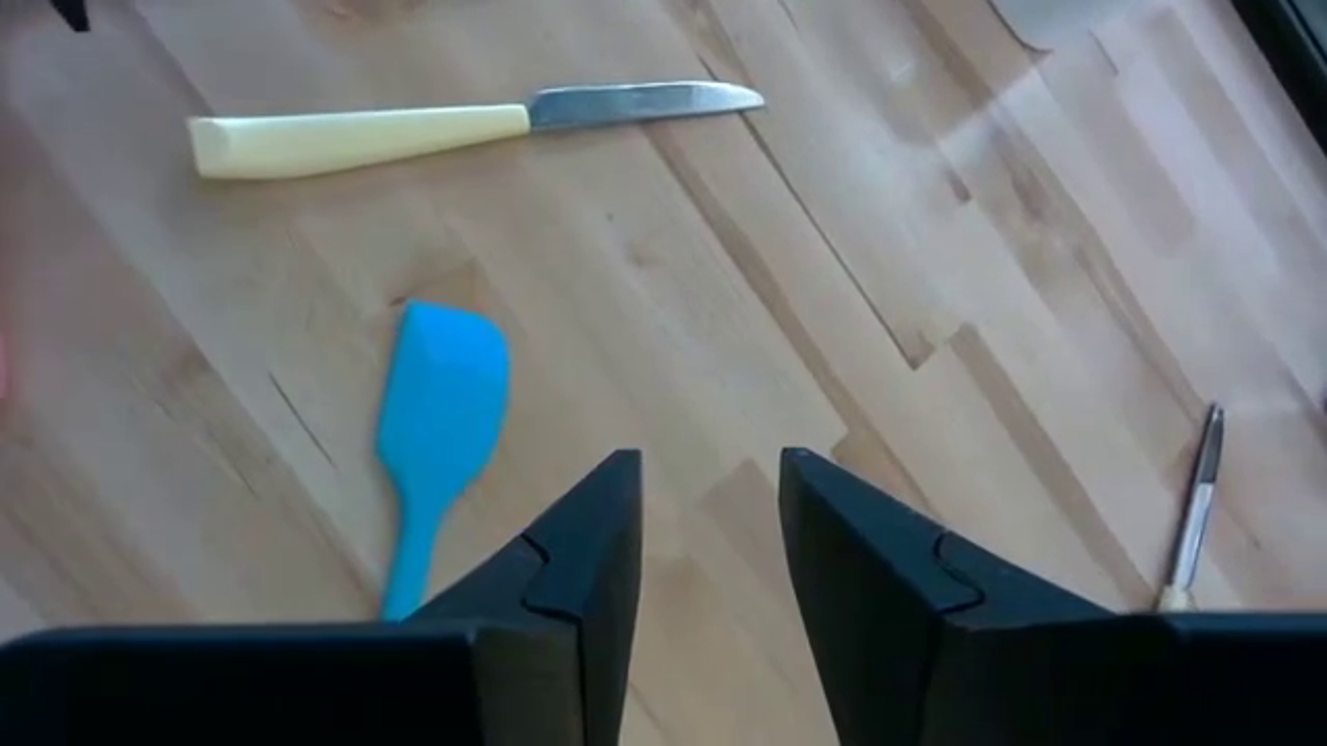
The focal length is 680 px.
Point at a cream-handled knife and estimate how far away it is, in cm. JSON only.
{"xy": [312, 144], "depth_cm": 22.3}
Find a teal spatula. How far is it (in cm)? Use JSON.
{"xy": [444, 400], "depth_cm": 22.9}
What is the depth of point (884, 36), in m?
0.33
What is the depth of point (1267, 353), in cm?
38.2
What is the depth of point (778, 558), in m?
0.27
